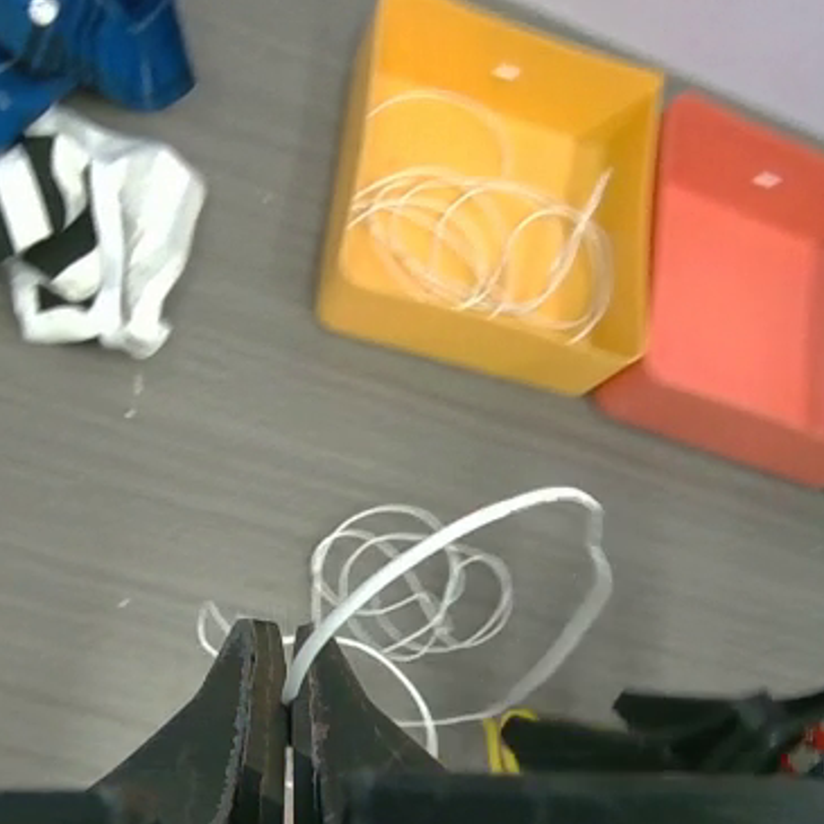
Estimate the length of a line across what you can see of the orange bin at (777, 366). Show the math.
True span ~ 20.9 cm
Opposite edges: (741, 461), (819, 150)
Apparent span = sqrt((819 - 741)**2 + (461 - 150)**2) = 321 px
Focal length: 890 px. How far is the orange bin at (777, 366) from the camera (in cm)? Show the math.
Depth = focal length * true span / apparent span = 890 * 20.9 / 321 = 57.9 cm
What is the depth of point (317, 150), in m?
0.540
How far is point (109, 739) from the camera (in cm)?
43.0
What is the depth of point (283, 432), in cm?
49.1
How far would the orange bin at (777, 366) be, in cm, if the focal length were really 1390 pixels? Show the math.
Depth = focal length * true span / apparent span = 1390 * 20.9 / 321 = 90.5 cm
